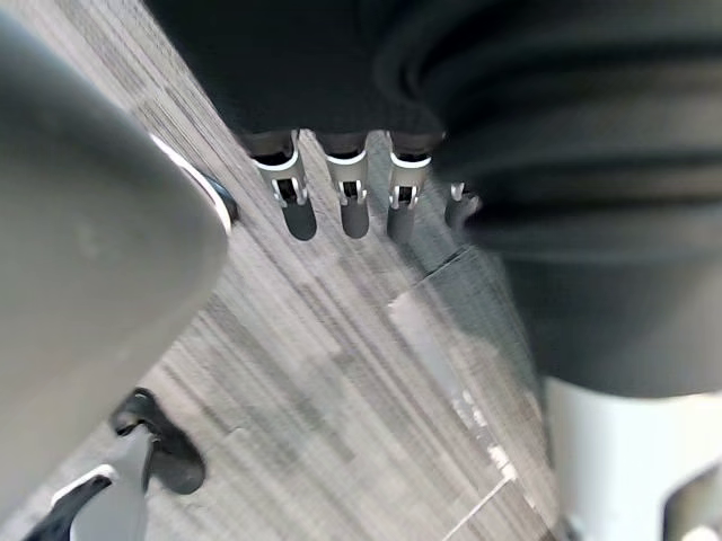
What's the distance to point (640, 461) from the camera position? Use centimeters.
I'd estimate 6 cm.
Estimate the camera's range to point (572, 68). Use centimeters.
I'd estimate 5 cm.
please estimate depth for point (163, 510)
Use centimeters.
58 cm from the camera.
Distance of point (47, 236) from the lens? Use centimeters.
Estimated at 9 cm.
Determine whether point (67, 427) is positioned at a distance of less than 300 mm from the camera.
Yep.
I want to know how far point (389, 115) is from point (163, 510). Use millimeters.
Looks like 745 mm.
